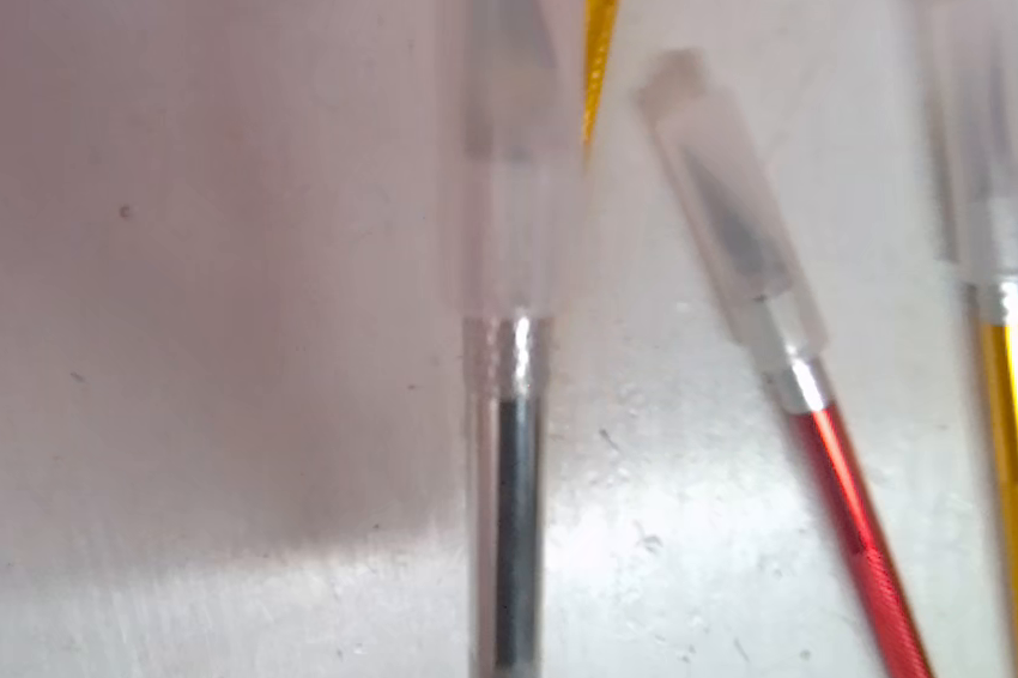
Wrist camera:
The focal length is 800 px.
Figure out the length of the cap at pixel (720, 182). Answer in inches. 1.9 inches
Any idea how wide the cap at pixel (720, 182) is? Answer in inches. 0.5 inches
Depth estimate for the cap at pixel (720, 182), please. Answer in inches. 4.9 inches
